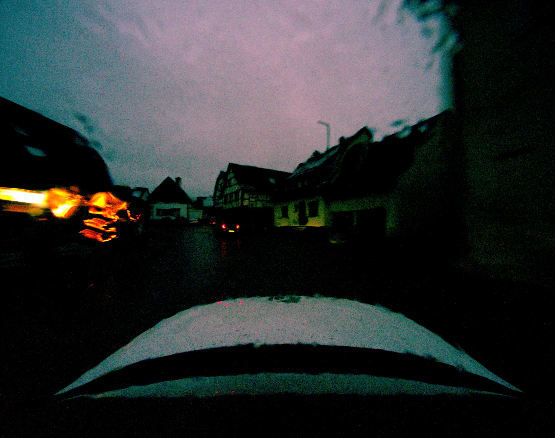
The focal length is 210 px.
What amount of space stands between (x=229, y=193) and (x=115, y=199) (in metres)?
16.7

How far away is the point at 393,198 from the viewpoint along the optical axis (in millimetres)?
11457

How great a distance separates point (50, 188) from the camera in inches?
248

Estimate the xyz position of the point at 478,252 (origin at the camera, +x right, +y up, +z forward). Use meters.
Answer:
(3.73, -0.66, 3.93)

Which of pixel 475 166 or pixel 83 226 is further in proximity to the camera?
pixel 83 226

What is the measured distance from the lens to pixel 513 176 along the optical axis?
3415mm

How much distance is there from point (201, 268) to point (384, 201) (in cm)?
1033

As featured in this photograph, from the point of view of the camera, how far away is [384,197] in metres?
12.0

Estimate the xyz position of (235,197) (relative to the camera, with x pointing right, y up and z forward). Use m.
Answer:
(-6.12, 2.70, 27.67)

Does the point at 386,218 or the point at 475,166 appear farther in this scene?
the point at 386,218

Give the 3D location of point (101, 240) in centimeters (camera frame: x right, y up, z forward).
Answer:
(-882, -110, 1016)

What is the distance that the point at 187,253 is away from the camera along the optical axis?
1035cm

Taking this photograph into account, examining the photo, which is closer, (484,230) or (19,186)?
(484,230)

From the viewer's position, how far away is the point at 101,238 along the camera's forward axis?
407 inches

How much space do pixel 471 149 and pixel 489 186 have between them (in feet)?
2.68

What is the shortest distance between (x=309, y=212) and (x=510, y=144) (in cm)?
1586

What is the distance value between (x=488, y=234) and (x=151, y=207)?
1710cm

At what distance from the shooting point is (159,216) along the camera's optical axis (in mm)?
42183

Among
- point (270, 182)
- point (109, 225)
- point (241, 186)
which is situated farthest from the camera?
point (270, 182)

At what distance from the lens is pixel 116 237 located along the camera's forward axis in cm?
952

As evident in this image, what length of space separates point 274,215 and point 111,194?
54.3 ft

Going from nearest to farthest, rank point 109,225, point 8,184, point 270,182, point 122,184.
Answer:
1. point 8,184
2. point 109,225
3. point 122,184
4. point 270,182

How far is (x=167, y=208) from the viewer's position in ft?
140
